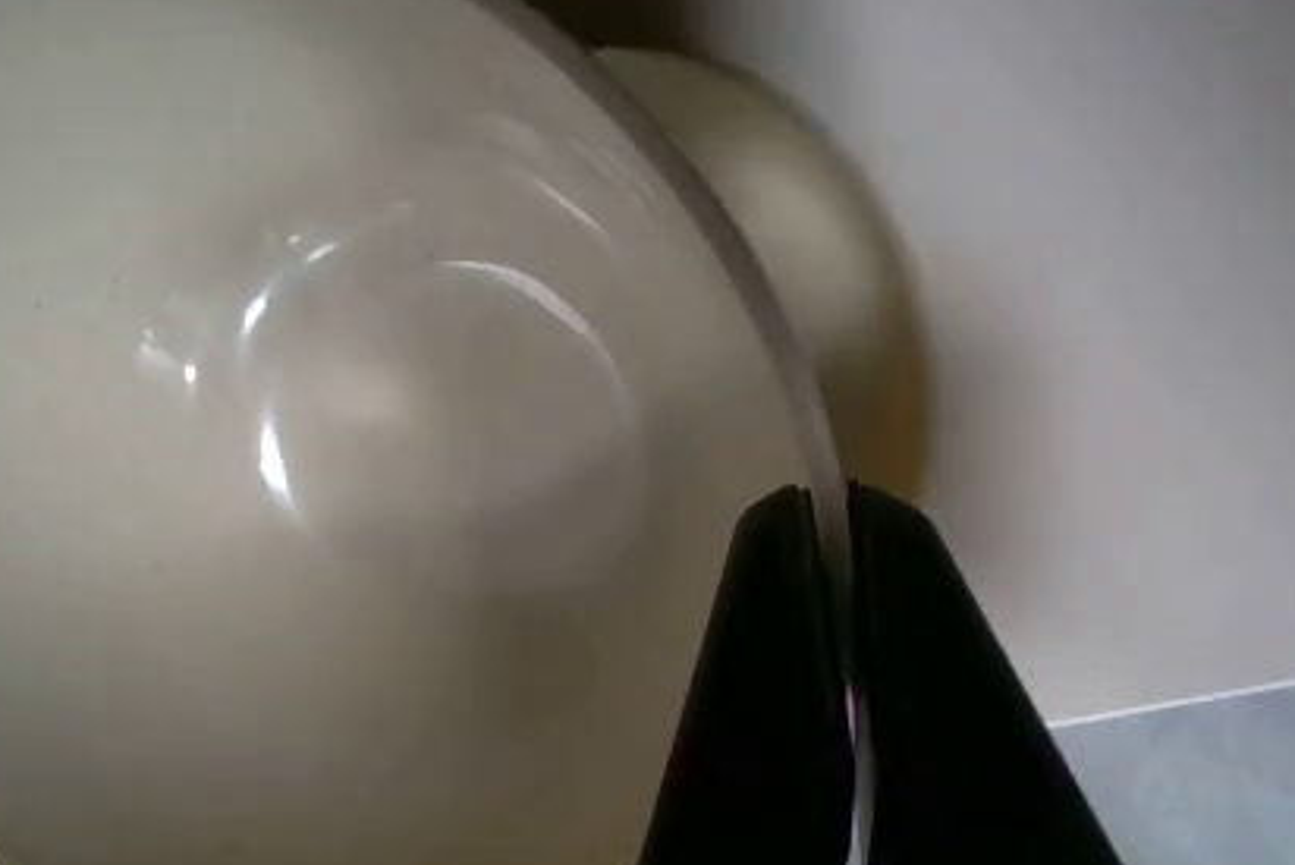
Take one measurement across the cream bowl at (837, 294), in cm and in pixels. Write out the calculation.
Physical size ≈ 9.8 cm
Endpoints: (697, 57), (931, 452)
Apparent size = sqrt((931 - 697)^2 + (452 - 57)^2) = 459 px
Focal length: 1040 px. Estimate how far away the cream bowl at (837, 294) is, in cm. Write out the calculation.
Distance from the camera = focal length * physical size / apparent size = 1040 * 9.8 / 459 = 22.2 cm
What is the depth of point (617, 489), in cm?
17.6
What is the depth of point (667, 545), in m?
0.17
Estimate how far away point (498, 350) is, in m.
0.17
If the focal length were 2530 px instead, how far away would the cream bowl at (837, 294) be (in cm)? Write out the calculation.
Distance from the camera = focal length * physical size / apparent size = 2530 * 9.8 / 459 = 54.0 cm
